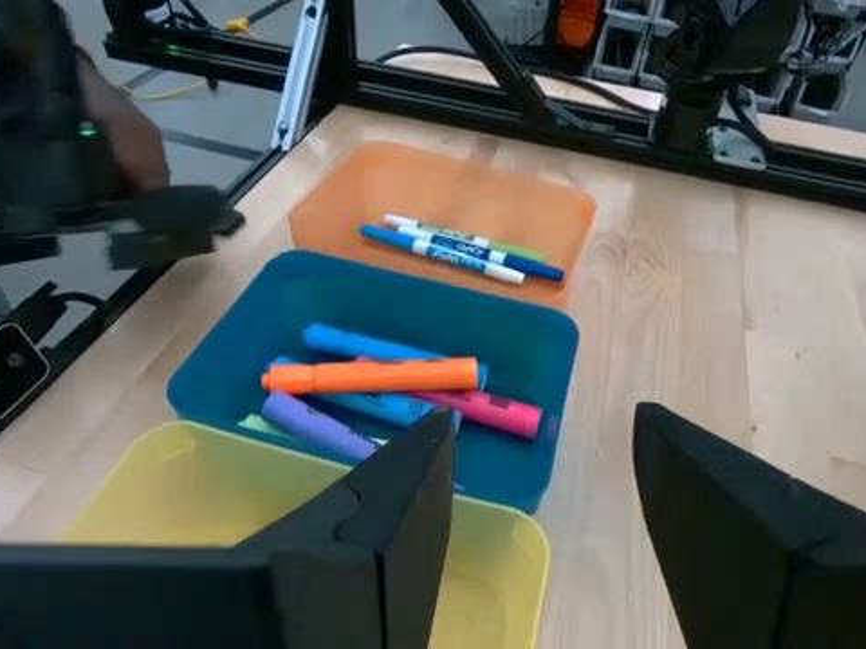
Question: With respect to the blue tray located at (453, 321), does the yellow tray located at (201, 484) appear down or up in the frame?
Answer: down

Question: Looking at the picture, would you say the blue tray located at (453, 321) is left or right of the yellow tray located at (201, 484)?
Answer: right

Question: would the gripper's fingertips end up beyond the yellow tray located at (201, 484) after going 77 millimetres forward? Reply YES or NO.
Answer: NO

